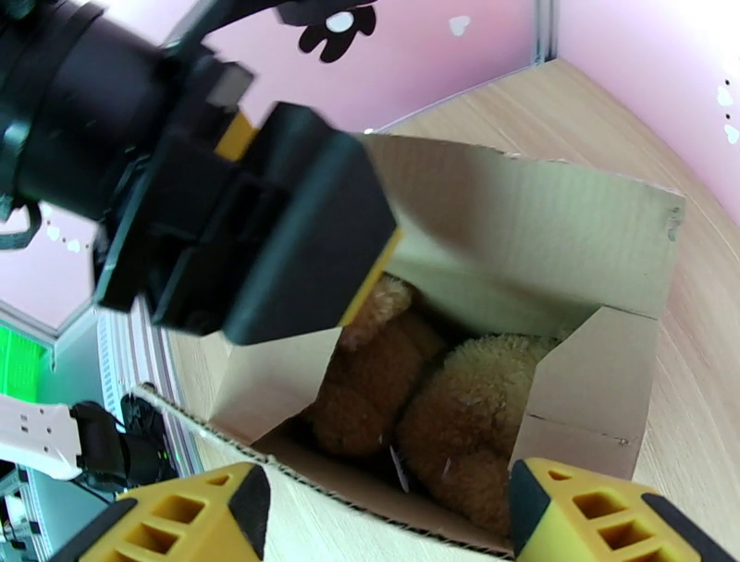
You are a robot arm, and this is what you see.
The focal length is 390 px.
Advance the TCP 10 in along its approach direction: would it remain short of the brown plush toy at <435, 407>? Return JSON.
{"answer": false}

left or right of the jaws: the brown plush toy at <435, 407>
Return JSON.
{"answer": "right"}

